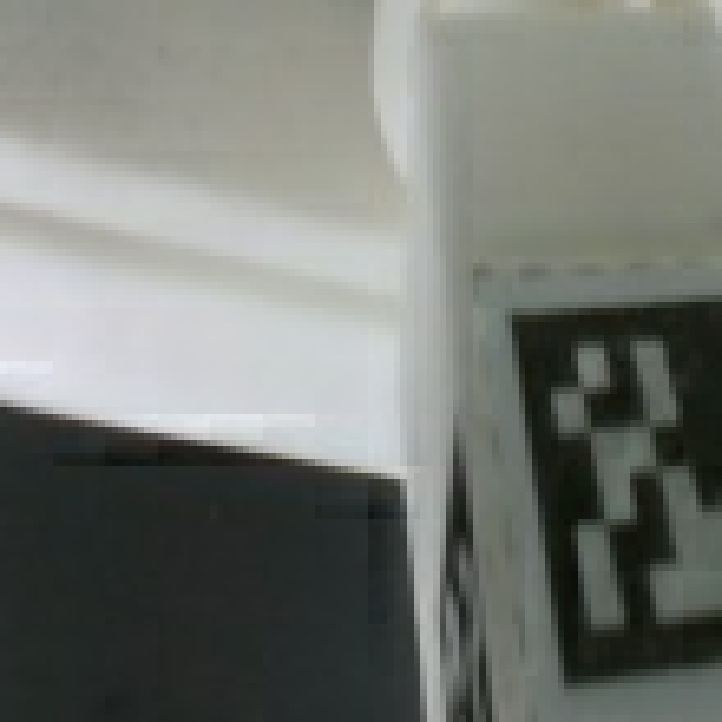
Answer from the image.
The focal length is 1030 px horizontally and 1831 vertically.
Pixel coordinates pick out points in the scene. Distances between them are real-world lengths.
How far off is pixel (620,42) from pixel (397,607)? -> 0.145 metres.
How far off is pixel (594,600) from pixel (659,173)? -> 0.029 metres.
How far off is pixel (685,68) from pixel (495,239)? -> 0.025 metres.
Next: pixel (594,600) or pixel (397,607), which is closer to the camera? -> Pixel (594,600).
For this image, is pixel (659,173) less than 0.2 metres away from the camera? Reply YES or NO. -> YES.
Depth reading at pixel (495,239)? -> 0.091 metres.
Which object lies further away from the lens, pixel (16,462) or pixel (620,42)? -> Pixel (16,462).
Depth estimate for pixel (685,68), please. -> 0.100 metres.
